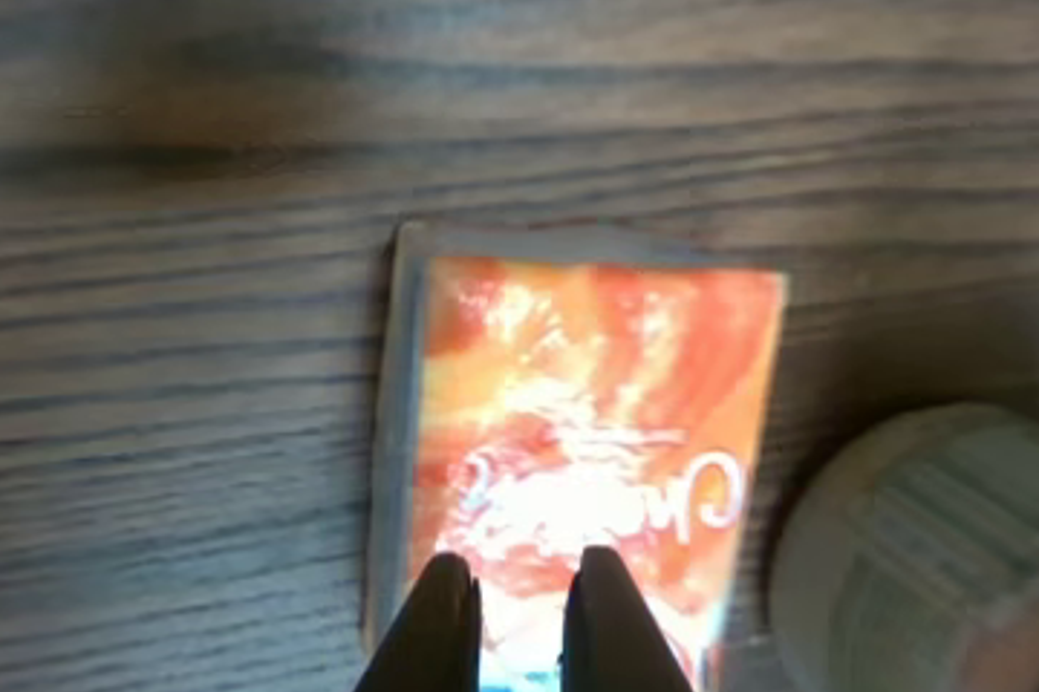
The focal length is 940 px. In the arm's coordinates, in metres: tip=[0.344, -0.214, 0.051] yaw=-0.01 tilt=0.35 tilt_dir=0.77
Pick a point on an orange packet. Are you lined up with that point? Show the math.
Orange packet: pixel (578, 353)
Going straight down, the gripper lands at: (443, 477)
Error right in the picture ~ 0.019 m
Error up in the picture ~ 0.016 m
Picture right, in the arm's axes = (cos(yaw), sin(yaw)) = (cos(-0.01), sin(-0.01)) = (1.000, -0.010)
Picture up, in the arm's axes = (-sin(yaw), cos(yaw)) = (0.010, 1.000)
Move = error right * picture right + error up * picture up = 0.019 * (1.000, -0.010) + 0.016 * (0.010, 1.000) = (0.019, 0.016) m
New position = tip + move = (0.344, -0.214) + (0.019, 0.016) = (0.363, -0.198) m
Distance to move = sqrt(0.019**2 + 0.016**2) = 0.025 m
Lined up (within 0.02 m)? 0.025 >= 0.02, so no
